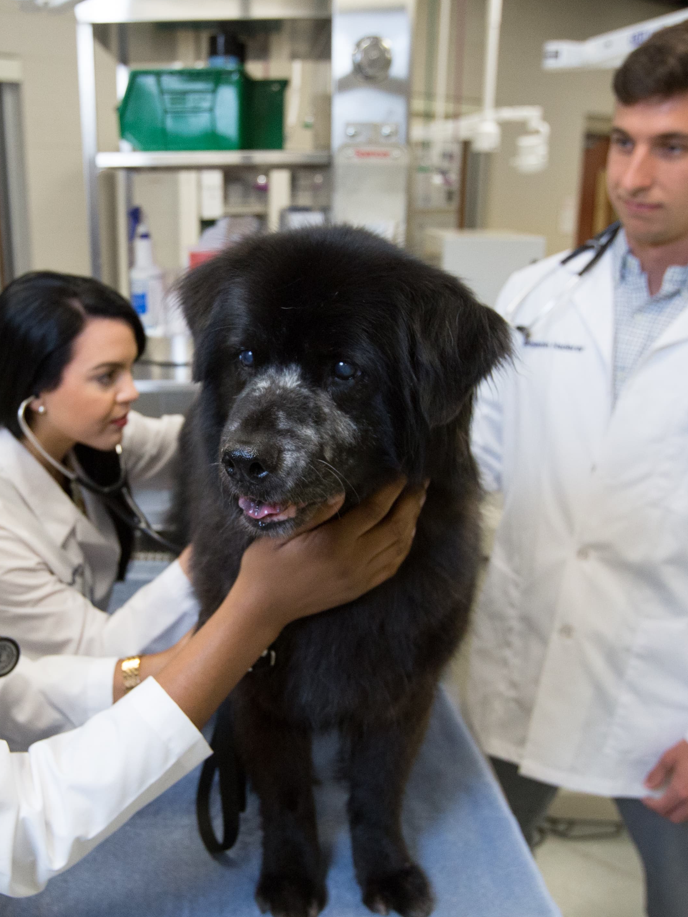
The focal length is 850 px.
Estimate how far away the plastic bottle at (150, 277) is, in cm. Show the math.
Edge pixels: (142, 218), (149, 336)
Actual size ≈ 39.0 cm
Size in the image = √((149 − 142)² + (336 − 218)²) = 118 px
Depth = focal length × actual size / size in the image = 850 × 39.0 / 118 = 280.9 cm
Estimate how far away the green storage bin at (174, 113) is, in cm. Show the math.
Edge pixels: (118, 109), (244, 106)
Actual size ≈ 35.9 cm
Size in the image = √((244 − 118)² + (109 − 106)²) = 126 px
Depth = focal length × actual size / size in the image = 850 × 35.9 / 126 = 242.2 cm
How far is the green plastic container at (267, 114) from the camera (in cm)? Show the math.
Edge pixels: (266, 79), (262, 150)
Actual size ≈ 21.0 cm
Size in the image = √((266 − 262)² + (150 − 79)²) = 71 px
Depth = focal length × actual size / size in the image = 850 × 21.0 / 71 = 251.4 cm
